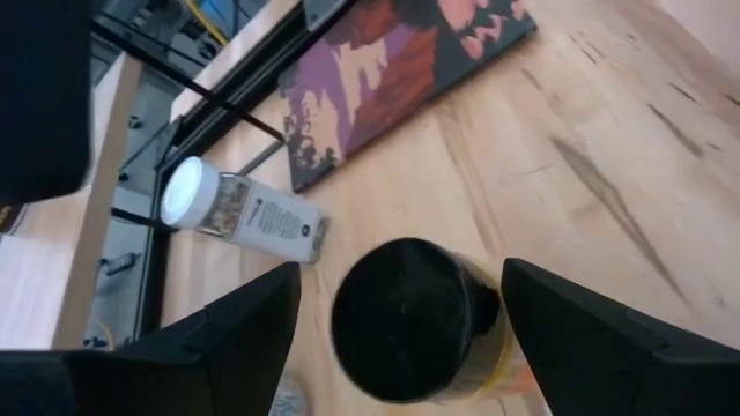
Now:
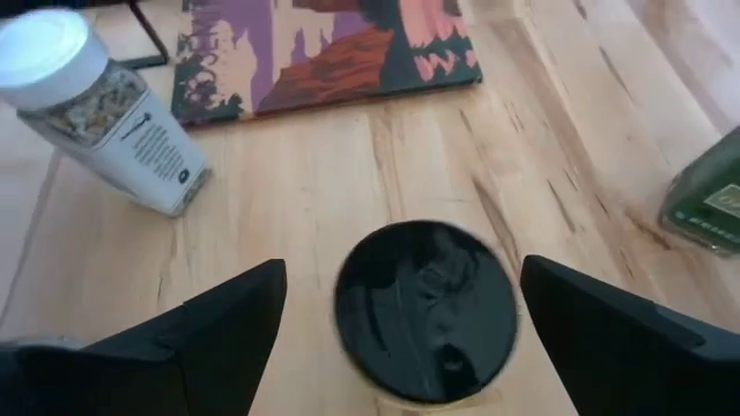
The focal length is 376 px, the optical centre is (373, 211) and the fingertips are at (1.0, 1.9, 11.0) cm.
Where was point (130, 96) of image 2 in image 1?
[242, 193]
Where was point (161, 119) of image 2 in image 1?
[270, 198]
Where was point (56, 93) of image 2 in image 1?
[200, 211]
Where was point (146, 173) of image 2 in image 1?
[275, 240]
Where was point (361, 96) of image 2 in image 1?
[422, 104]
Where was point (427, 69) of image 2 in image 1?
[475, 46]
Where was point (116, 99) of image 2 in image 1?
[234, 200]
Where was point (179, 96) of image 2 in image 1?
[294, 166]
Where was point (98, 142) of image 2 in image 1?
[234, 232]
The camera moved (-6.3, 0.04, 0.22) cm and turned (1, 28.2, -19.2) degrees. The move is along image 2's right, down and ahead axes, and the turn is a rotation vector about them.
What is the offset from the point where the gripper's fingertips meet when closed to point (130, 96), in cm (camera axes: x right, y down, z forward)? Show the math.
In image 1: (242, 193)
Lens distortion: small
Without the rotation = (242, 193) rotated by (-1, -28.2, 19.2) degrees = (-10, 97)
Parallax in x = -10 − 130 = -140 px
Pixels from centre = -10 − 373 = -383 px
Depth = (focal length × move right − pixels from centre × move ahead) / parallax = (376 × (-6.3) − (-383) × 0.22) / (-140) = (-2368.8 − (-84.26)) / (-140) = -2284.54 / (-140) = 16.3 cm
Right of the camera = (x − centre x) × depth / focal length = (130 − 373) × 16.3 / 376 = -10.5 cm
Down from the camera = (y − centre y) × depth / focal length = (96 − 211) × 16.3 / 376 = -5.0 cm
Offset = (right, down, depth) − fingertips = (-10.5, -5.0, 16.3) − (1.0, 1.9, 11.0) = (-11.5, -6.9, 5.3) cm
Between the fingers? no
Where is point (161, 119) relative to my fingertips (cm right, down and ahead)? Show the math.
In image 1: (270, 198)
Lens distortion: small
Without the rotation = (270, 198) rotated by (-1, -28.2, 19.2) degrees = (35, 120)
Parallax in x = 35 − 161 = -126 px
Pixels from centre = 35 − 373 = -338 px
Depth = (focal length × move right − pixels from centre × move ahead) / parallax = (376 × (-6.3) − (-338) × 0.22) / (-126) = (-2368.8 − (-74.36)) / (-126) = -2294.44 / (-126) = 18.2 cm
Right of the camera = (x − centre x) × depth / focal length = (161 − 373) × 18.2 / 376 = -10.3 cm
Down from the camera = (y − centre y) × depth / focal length = (119 − 211) × 18.2 / 376 = -4.5 cm
Offset = (right, down, depth) − fingertips = (-10.3, -4.5, 18.2) − (1.0, 1.9, 11.0) = (-11.3, -6.4, 7.2) cm
Between the fingers? no
